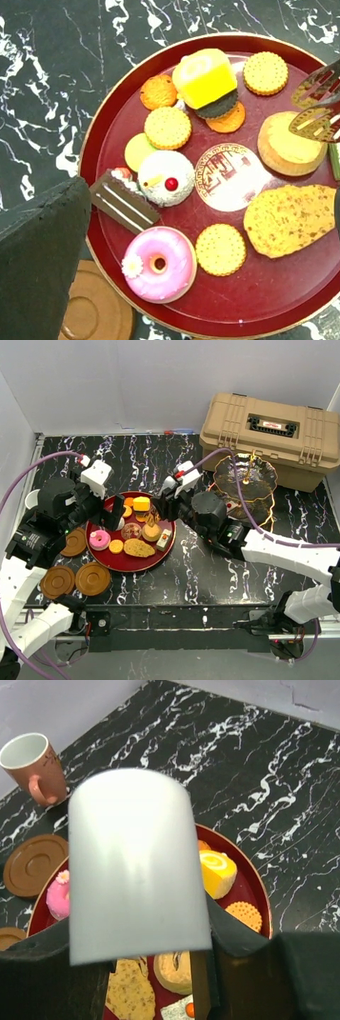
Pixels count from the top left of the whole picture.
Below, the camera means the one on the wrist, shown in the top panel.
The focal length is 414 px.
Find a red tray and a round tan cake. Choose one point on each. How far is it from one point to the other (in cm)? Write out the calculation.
Red tray: at (289, 280), depth ≈ 39.1 cm
Round tan cake: at (289, 146), depth ≈ 38.4 cm
Difference across the image ≈ 12.8 cm
Depth difference = 39.1 − 38.4 = 0.7 cm
Straight-line distance = √(difference across the image² + depth difference²) = √(12.8² + 0.7²) = 12.8 cm
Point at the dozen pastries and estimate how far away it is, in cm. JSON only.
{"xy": [207, 79], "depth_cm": 40.4}
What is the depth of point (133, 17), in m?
0.487
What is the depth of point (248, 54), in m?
0.453
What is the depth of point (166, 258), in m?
0.383
